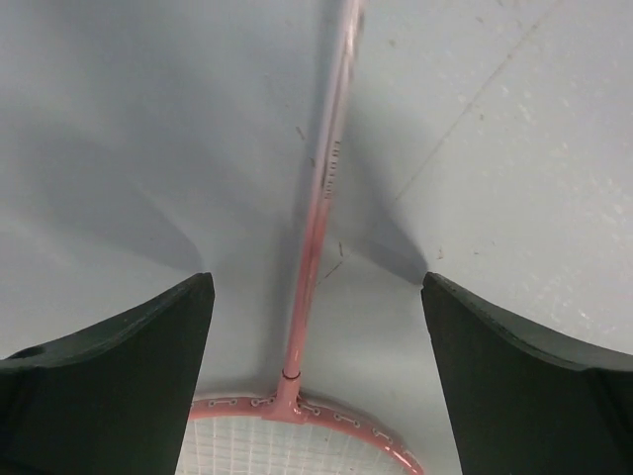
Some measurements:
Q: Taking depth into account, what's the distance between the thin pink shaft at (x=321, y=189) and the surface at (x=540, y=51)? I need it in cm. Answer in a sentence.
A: distance from the thin pink shaft at (x=321, y=189) to the surface at (x=540, y=51) is roughly 7.8 cm
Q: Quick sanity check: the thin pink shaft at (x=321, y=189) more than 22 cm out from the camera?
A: No
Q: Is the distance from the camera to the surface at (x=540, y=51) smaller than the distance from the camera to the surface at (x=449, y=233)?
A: Yes
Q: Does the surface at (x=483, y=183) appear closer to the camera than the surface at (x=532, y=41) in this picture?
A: No
